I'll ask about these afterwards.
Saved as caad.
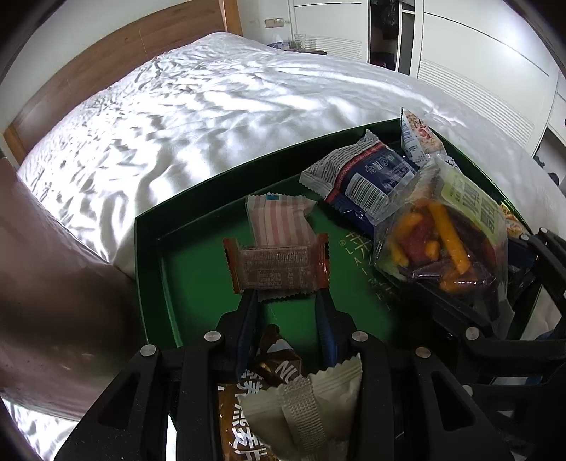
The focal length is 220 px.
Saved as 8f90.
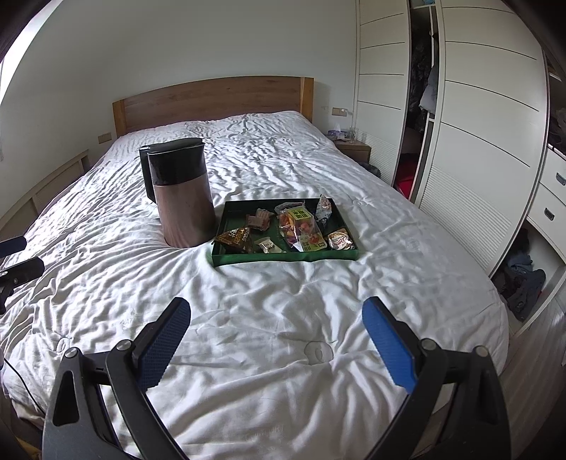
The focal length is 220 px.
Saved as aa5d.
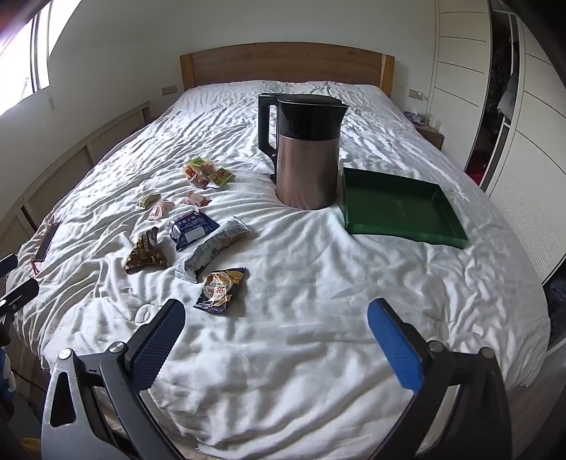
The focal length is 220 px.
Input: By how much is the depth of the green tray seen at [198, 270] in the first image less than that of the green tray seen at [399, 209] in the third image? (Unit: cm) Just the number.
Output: 31.7
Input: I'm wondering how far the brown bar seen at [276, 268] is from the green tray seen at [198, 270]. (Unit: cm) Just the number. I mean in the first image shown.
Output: 6.1
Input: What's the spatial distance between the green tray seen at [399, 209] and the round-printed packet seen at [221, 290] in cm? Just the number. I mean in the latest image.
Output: 43.6
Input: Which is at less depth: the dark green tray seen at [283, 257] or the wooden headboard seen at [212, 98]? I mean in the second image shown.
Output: dark green tray
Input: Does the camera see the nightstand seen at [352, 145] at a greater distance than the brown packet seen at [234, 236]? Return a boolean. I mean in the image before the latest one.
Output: true
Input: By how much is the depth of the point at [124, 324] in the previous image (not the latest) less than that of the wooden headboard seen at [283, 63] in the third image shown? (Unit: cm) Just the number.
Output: 108.3
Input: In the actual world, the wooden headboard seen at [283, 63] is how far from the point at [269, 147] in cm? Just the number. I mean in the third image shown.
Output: 147.8
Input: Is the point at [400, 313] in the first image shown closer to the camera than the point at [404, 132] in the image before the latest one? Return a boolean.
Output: true
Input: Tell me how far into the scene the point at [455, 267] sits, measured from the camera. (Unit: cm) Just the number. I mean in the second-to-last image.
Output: 39.1
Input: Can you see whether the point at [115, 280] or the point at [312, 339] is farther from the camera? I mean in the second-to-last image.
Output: point at [115, 280]
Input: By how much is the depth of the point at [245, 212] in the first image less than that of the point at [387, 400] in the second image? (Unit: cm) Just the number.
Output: 3.9
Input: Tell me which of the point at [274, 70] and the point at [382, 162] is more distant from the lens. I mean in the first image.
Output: point at [274, 70]
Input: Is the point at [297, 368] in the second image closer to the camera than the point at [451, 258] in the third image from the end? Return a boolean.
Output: false
